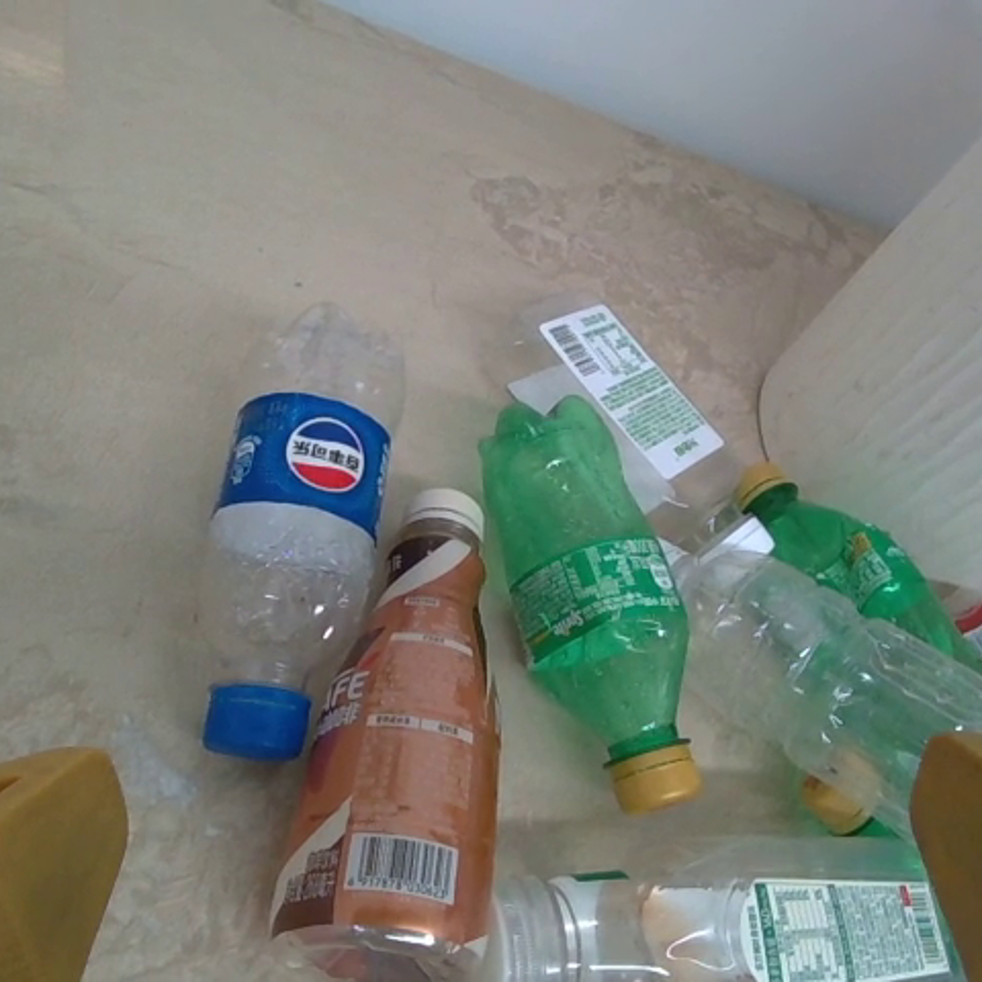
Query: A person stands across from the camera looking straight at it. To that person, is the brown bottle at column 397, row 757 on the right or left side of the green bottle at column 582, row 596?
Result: right
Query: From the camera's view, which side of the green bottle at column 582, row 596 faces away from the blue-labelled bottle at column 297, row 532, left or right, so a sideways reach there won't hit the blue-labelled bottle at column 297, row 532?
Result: right
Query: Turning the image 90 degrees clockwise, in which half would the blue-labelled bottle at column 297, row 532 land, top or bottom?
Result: top
